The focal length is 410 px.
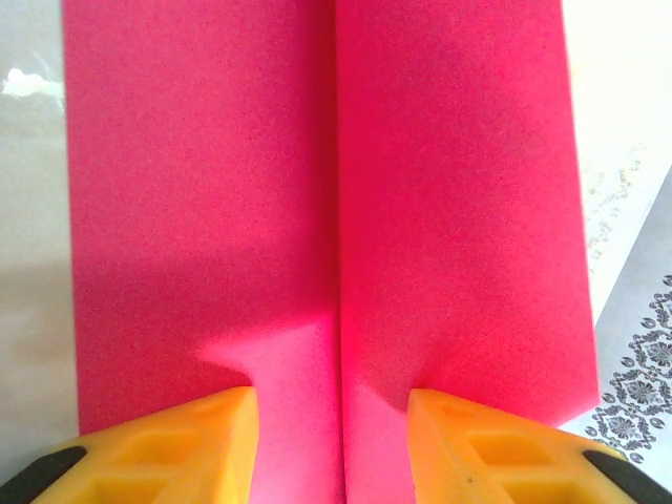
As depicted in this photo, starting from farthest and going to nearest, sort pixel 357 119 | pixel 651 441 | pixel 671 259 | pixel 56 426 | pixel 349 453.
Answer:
pixel 651 441, pixel 671 259, pixel 349 453, pixel 357 119, pixel 56 426

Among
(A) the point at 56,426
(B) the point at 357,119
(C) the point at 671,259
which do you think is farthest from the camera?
(C) the point at 671,259

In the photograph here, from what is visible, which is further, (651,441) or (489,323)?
(651,441)

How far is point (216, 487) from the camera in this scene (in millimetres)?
64

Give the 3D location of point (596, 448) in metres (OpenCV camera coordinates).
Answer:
(0.042, 0.030, 0.064)

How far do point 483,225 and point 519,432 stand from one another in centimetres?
3.9

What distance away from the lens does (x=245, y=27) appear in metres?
0.062

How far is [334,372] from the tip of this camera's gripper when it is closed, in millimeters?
12

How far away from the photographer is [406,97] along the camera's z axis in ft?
0.269

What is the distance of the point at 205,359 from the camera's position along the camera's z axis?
0.251 feet

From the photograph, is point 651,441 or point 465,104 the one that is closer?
point 465,104

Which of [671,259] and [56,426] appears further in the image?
[671,259]

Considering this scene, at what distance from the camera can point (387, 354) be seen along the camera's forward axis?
0.094 meters

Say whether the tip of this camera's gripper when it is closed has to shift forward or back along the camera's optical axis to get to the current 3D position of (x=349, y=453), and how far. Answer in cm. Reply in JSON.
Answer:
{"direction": "forward", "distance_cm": 2.1}

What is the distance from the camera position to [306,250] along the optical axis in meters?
0.086

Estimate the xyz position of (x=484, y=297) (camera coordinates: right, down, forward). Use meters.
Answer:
(0.033, 0.009, 0.086)

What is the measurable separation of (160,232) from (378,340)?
54 millimetres

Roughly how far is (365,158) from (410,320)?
0.119 ft

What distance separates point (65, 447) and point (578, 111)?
202 mm

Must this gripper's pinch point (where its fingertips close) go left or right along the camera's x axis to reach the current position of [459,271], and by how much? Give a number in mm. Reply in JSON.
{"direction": "right", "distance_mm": 27}

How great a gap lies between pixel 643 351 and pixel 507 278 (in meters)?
0.583

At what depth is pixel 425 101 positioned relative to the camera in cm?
8.2

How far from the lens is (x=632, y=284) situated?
513mm

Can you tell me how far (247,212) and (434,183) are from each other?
0.127ft

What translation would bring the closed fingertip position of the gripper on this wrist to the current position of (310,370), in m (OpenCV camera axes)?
(-0.005, -0.007, 0.004)

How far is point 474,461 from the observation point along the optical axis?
6.0cm

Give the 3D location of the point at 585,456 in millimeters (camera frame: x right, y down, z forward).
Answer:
(39, 30, 61)
